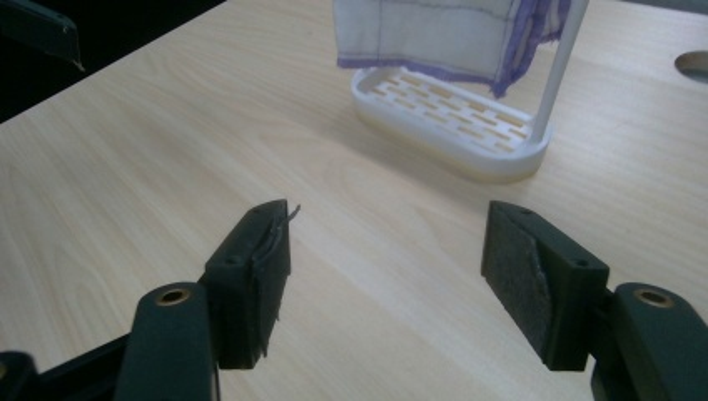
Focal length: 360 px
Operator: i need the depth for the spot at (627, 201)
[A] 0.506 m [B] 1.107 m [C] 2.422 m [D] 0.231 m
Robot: D
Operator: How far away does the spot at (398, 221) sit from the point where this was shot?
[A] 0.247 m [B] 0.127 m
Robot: A
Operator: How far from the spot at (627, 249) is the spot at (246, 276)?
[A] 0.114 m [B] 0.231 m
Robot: B
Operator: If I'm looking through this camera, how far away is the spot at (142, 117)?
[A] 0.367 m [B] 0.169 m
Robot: A
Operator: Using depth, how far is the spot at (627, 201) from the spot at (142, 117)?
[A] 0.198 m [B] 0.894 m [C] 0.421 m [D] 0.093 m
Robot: C
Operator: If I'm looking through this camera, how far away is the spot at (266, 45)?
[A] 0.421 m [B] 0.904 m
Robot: A
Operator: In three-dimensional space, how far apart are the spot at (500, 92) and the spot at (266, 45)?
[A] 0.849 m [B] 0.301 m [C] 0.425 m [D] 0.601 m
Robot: B
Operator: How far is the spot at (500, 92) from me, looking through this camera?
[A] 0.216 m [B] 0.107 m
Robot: A
